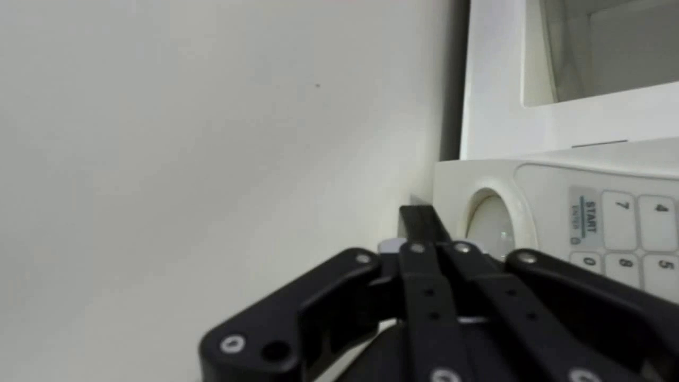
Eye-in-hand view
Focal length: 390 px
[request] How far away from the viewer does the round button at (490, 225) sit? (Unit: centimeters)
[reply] 17.3 centimeters
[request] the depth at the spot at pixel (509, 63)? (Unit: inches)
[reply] 8.8 inches
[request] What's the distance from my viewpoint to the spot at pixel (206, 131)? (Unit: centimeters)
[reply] 11.0 centimeters
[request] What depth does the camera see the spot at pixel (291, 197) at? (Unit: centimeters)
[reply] 13.5 centimeters
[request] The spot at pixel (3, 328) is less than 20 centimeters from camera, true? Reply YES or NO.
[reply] YES
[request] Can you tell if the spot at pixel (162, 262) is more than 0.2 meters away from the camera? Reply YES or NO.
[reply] NO
